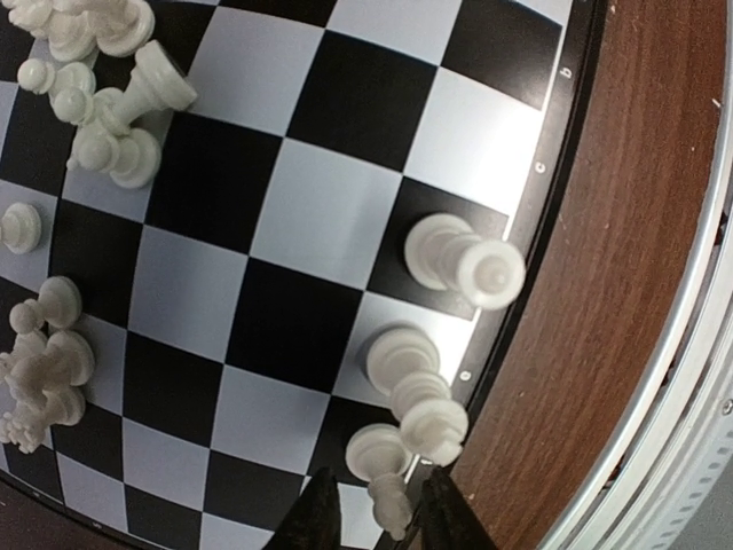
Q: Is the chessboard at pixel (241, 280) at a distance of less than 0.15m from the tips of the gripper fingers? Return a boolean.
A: true
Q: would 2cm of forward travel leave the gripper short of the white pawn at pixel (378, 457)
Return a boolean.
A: false
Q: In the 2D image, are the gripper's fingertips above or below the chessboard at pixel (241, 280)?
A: below
